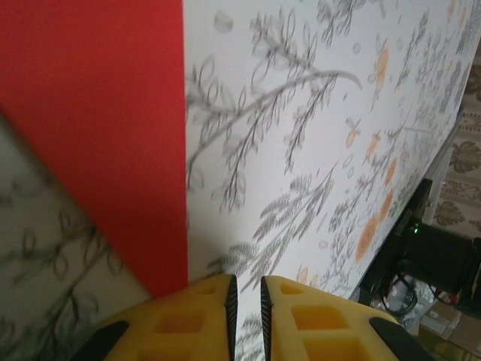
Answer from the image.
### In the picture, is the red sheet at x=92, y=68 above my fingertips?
yes

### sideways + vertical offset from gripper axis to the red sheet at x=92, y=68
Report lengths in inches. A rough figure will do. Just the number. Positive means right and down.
[-1, -3]

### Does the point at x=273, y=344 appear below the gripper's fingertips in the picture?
yes

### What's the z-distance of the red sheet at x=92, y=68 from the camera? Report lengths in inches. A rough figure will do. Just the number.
2

